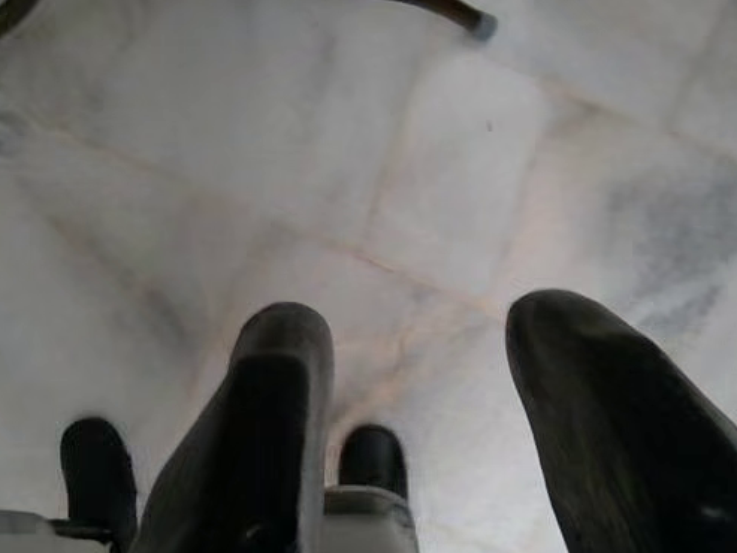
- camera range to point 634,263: 66 cm
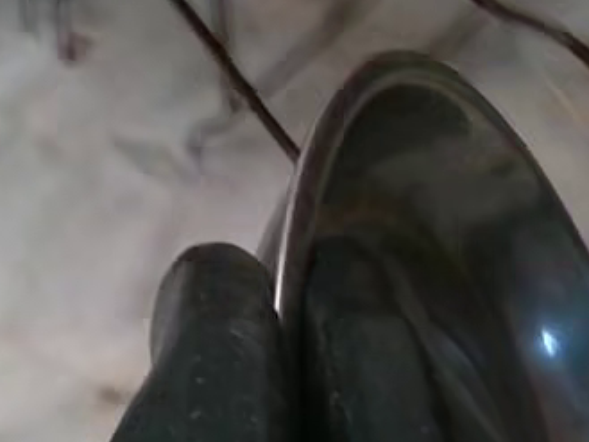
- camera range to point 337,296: 8 cm
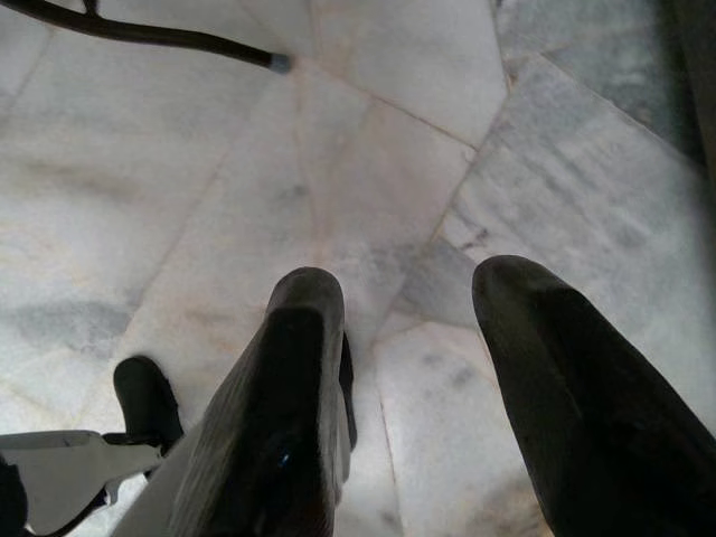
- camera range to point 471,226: 64 cm
